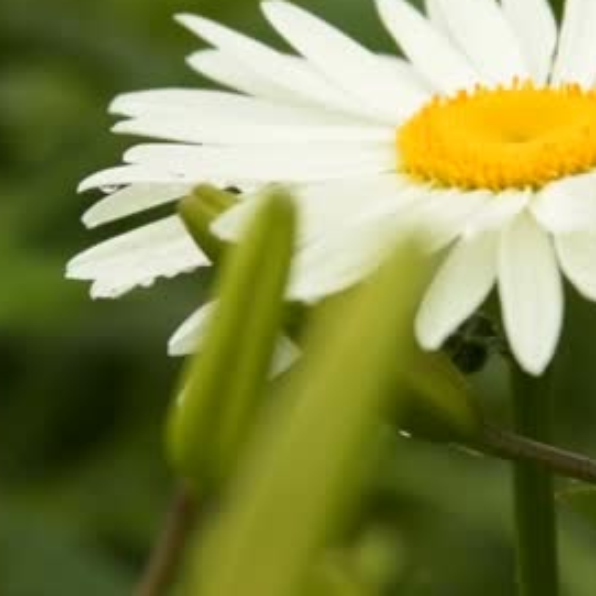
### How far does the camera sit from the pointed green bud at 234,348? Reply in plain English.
Approximately 24.9 cm.

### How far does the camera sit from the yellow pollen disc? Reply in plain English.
Approximately 35.3 cm.

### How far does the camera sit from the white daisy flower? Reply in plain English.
Approximately 34.4 cm.

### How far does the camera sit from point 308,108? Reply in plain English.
Approximately 37.7 cm.

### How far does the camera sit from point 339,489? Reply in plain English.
Approximately 22.1 cm.

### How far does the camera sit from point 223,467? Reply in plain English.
Approximately 24.9 cm.

